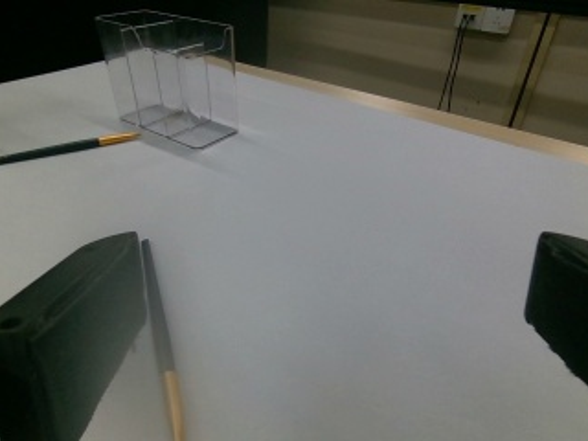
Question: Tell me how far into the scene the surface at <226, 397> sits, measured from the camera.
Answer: 178 mm

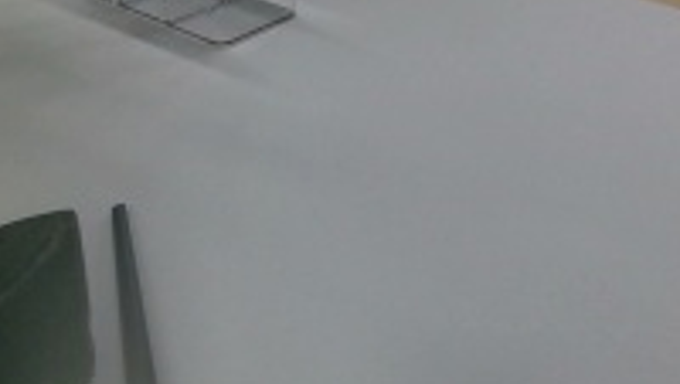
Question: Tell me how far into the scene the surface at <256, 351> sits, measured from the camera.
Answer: 218 mm

